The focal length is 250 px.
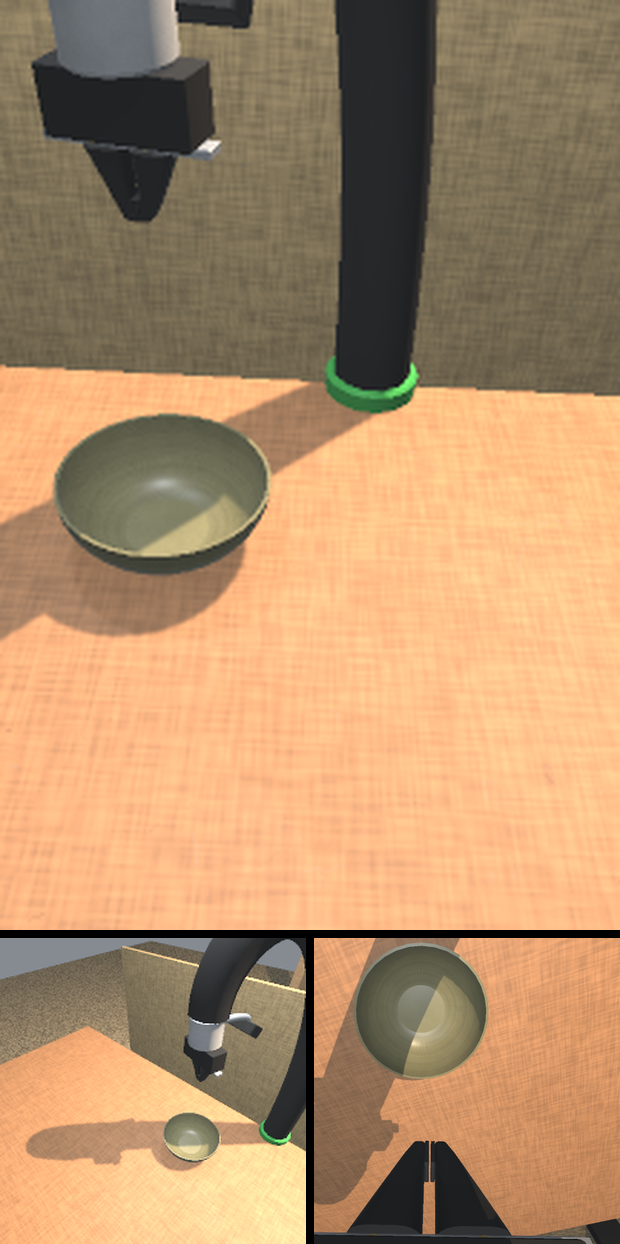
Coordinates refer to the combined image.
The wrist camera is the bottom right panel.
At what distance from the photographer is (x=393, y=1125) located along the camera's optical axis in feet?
1.476

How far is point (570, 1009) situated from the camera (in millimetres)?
393

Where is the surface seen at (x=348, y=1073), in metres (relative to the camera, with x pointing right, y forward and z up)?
(-0.194, 0.379, 0.029)

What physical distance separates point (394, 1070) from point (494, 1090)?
0.189 m

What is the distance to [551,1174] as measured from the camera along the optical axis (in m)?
0.595

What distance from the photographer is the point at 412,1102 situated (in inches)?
16.92

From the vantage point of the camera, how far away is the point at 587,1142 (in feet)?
1.823

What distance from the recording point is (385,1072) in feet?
1.282

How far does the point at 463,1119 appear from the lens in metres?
0.469

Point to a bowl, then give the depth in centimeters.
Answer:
(420, 1010), 34.7 centimeters

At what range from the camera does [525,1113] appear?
48.6 cm

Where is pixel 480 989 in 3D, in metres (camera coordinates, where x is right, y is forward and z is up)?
(0.015, 0.302, 0.122)
